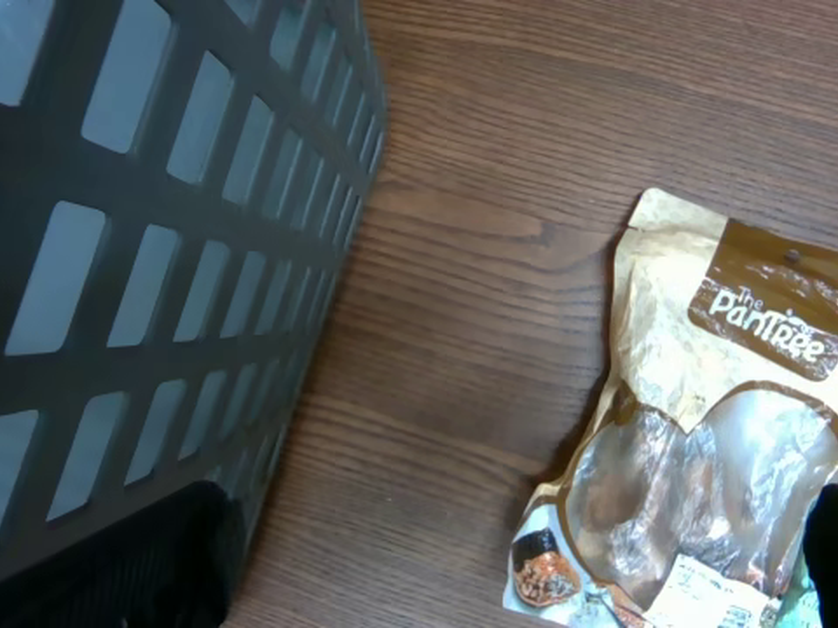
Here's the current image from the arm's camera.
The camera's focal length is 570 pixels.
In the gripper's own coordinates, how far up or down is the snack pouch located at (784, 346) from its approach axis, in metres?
0.054 down
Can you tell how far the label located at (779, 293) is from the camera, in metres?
0.261
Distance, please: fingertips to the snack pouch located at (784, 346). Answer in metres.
0.210
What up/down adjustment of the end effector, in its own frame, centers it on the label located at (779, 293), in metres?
0.034 down
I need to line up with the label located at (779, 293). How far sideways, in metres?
0.128 right
